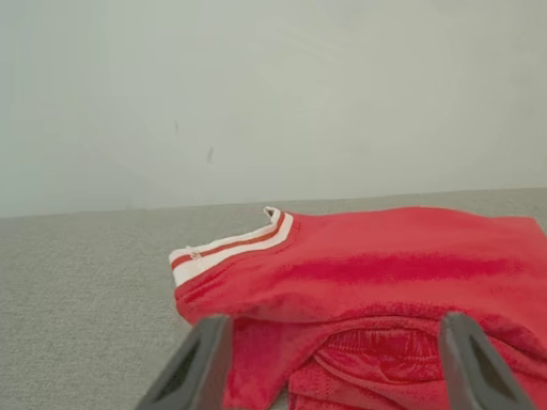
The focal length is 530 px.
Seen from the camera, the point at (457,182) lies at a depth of 636mm.
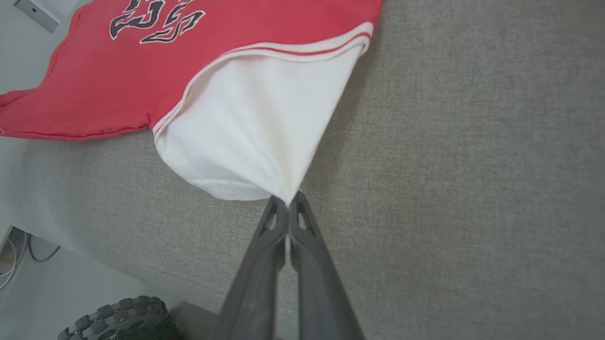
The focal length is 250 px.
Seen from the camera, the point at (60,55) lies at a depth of 304mm.
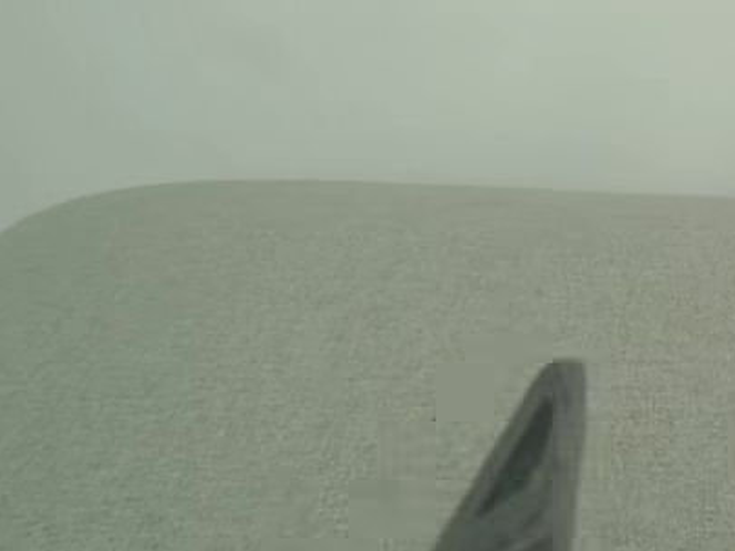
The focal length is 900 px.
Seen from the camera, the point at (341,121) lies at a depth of 654mm.
